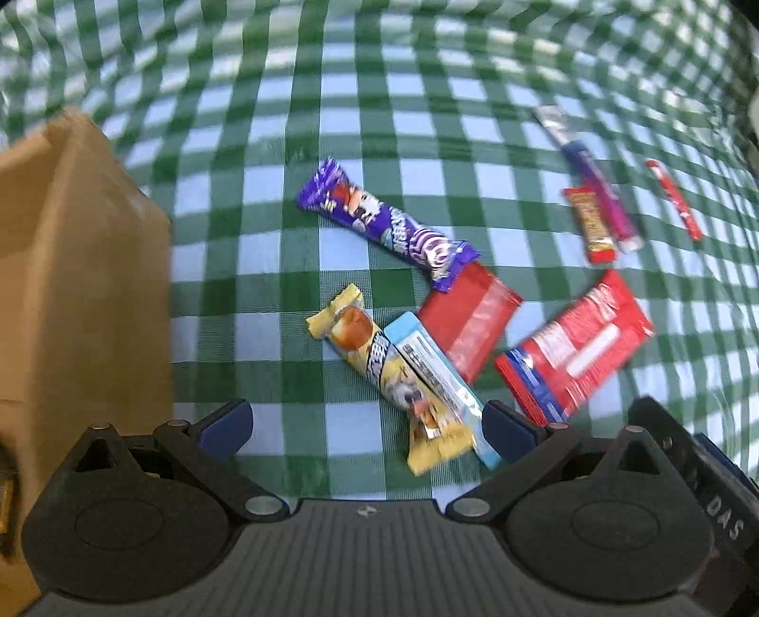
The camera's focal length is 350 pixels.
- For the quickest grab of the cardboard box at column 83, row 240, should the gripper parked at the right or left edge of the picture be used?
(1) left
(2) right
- 1
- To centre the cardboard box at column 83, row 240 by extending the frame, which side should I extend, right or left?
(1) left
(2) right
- 1
